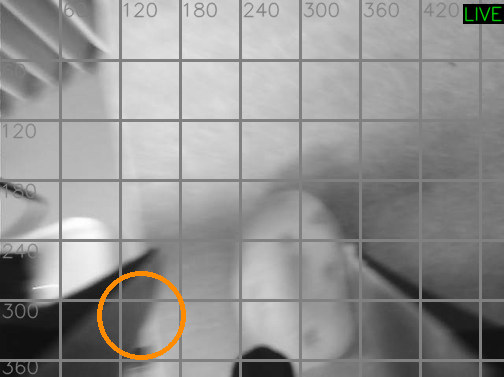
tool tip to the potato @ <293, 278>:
0.04 metres
